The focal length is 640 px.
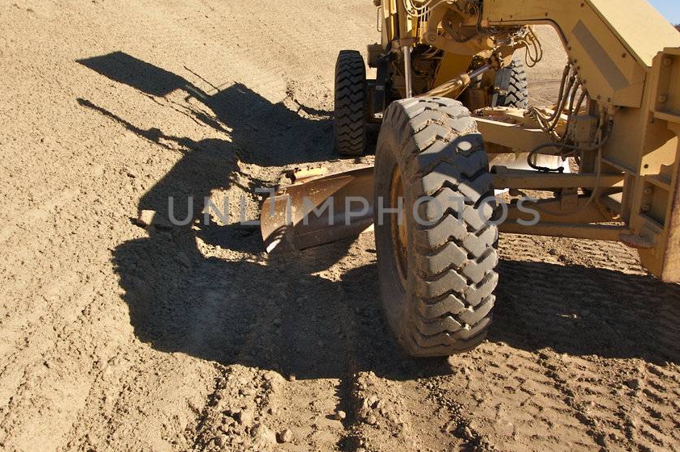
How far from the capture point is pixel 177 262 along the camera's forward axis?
471 centimetres

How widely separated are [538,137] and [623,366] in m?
1.50

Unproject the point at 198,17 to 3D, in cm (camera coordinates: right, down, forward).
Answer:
(-334, -494, 1493)

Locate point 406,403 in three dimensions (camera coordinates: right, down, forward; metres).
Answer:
(0.33, 0.88, 3.17)

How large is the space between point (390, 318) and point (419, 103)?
1.23 m

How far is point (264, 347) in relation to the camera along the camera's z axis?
375 centimetres

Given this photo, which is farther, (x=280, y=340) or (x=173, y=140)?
(x=173, y=140)

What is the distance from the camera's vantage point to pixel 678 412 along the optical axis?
2.99 m

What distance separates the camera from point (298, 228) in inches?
191

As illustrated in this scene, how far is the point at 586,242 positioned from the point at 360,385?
9.45ft

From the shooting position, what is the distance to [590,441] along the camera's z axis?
9.25 feet

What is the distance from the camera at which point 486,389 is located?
10.6 ft

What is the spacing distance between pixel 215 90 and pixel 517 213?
7.58 m

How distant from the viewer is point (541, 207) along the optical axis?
3611 millimetres

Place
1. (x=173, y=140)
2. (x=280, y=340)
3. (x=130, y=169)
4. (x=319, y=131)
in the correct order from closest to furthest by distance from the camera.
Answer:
(x=280, y=340), (x=130, y=169), (x=173, y=140), (x=319, y=131)

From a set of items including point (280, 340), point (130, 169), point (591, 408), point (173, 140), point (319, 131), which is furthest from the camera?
point (319, 131)

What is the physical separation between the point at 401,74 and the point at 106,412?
5.56 meters

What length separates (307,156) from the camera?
840cm

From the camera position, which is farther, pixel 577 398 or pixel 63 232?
pixel 63 232

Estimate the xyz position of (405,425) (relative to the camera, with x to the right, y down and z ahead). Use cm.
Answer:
(31, 93, 299)

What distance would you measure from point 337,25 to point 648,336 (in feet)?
75.0

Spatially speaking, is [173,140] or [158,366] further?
[173,140]

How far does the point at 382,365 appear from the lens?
3.53 meters
